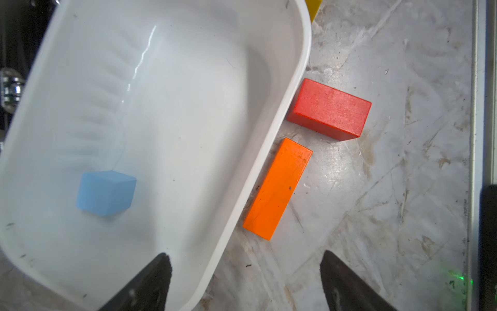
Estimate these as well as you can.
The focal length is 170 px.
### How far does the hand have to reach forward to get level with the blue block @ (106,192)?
0.059 metres.

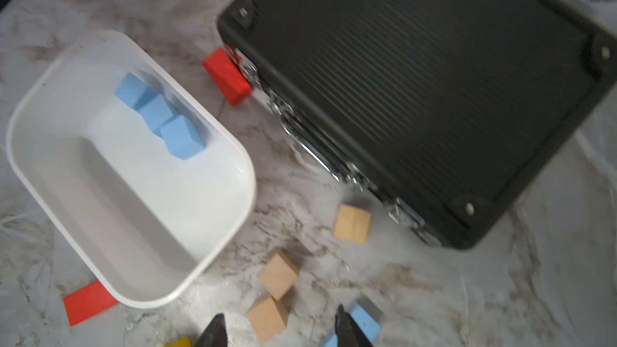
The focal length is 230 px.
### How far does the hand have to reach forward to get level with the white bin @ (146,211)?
0.168 metres.

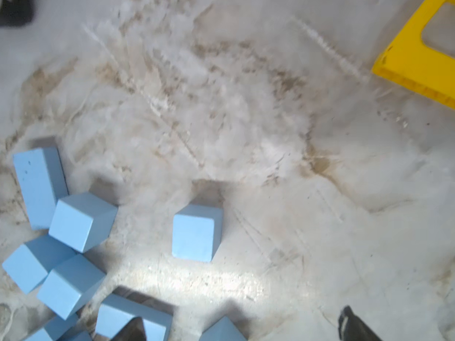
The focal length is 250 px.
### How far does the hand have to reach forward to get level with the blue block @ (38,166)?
0.120 metres.

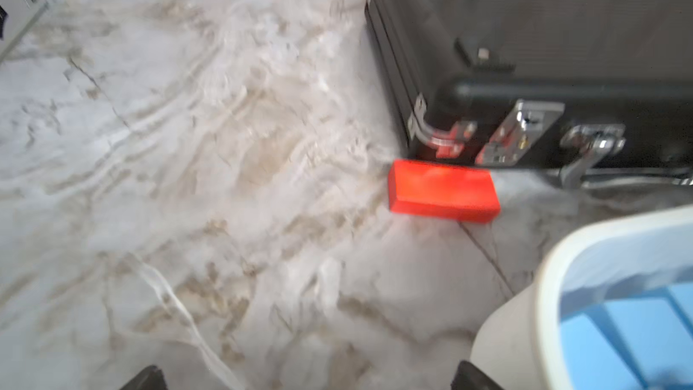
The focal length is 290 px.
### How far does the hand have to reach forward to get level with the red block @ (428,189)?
0.094 metres.

